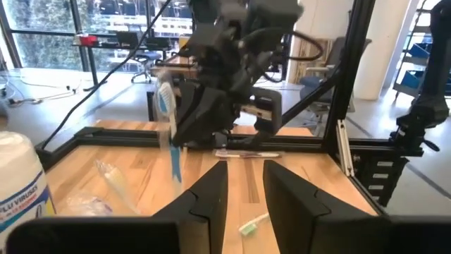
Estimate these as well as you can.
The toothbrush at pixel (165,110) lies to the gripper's left.
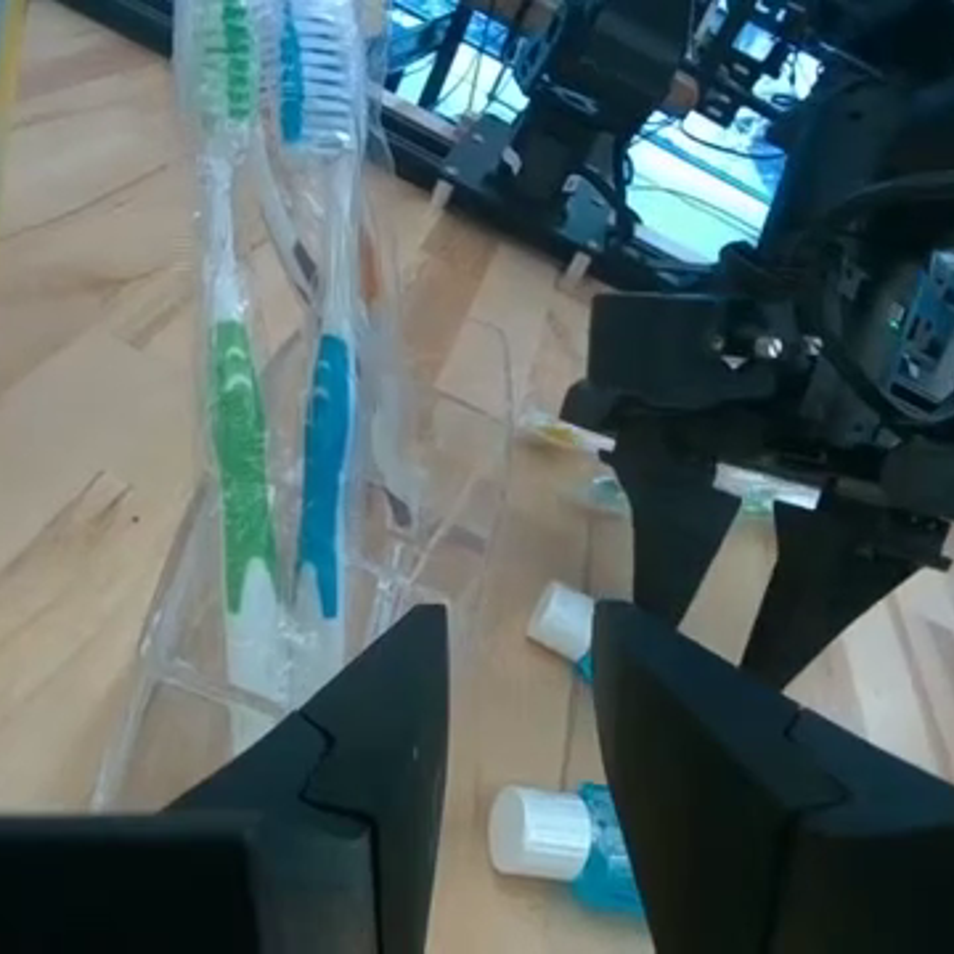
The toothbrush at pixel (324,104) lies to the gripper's left.
